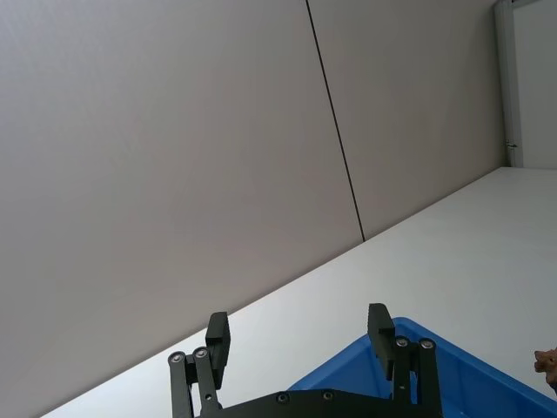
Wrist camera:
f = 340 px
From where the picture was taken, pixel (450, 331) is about 397 millimeters away.
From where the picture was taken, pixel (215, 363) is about 151 millimeters away.
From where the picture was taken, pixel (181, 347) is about 512 millimeters away.
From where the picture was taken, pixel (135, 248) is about 478 millimeters away.
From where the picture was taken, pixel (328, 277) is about 580 millimeters away.
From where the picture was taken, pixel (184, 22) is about 466 millimeters away.
